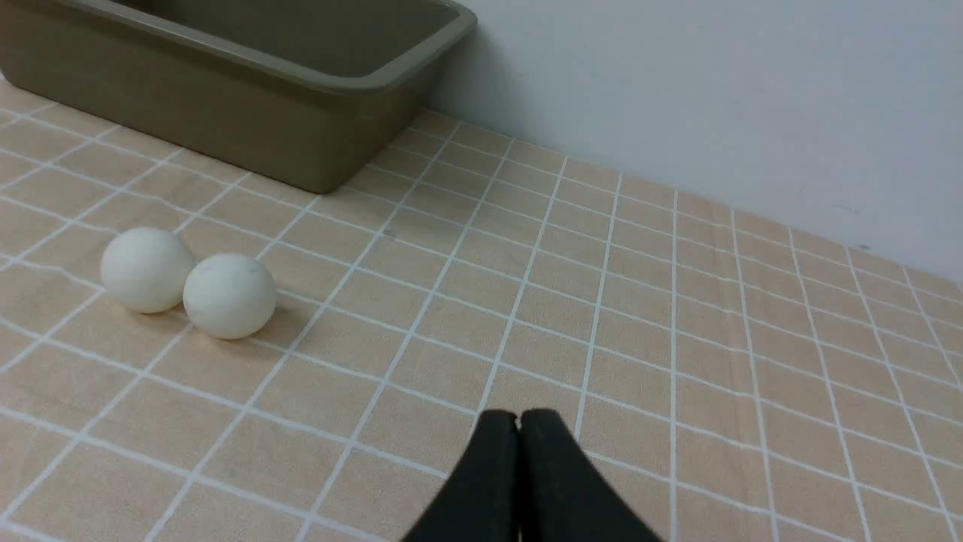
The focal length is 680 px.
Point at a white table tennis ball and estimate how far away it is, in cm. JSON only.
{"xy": [148, 258], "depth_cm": 30.5}
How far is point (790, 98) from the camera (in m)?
0.53
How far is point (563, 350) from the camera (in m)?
0.38
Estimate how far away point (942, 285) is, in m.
0.57
